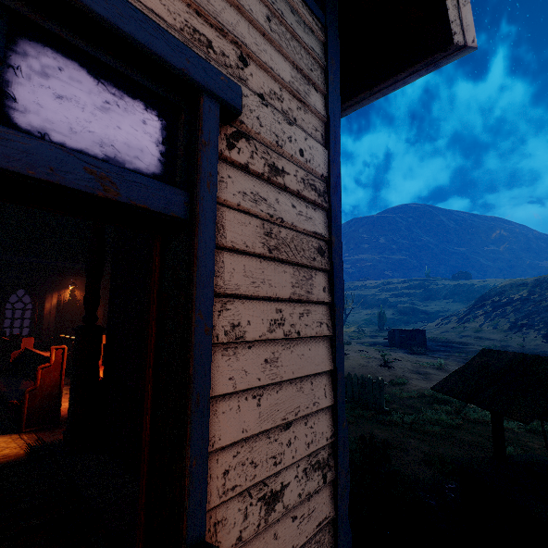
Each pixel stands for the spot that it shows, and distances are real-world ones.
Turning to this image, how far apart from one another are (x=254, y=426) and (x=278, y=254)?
0.86 meters

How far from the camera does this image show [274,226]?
5.34 feet

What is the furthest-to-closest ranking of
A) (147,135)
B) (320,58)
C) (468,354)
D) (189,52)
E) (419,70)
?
(468,354)
(147,135)
(419,70)
(320,58)
(189,52)

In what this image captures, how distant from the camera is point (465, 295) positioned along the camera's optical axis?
222 ft

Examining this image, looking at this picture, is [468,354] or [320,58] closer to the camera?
[320,58]

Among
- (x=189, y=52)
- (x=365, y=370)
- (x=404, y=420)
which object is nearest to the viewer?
(x=189, y=52)

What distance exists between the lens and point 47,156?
815mm

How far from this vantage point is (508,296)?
38.5 meters

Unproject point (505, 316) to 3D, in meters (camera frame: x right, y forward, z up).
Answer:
(26.30, 34.20, -4.80)

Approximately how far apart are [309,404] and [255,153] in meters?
1.42

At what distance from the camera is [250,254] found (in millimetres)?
1462

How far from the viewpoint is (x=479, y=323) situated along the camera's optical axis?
34.9 m

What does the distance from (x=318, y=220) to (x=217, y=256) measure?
882 mm

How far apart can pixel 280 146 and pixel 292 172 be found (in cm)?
17

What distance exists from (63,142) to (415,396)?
39.6 ft

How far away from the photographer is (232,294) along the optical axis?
4.41 feet

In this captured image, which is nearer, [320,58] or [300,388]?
[300,388]

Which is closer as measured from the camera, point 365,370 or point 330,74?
point 330,74

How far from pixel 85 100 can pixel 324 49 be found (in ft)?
9.43

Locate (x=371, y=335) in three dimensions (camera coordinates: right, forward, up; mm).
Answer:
(12985, 39715, -8225)

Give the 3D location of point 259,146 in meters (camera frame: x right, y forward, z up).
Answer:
(-0.08, 1.60, 0.68)

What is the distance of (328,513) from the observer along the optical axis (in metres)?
1.72

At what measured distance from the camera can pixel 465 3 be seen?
2.25 m
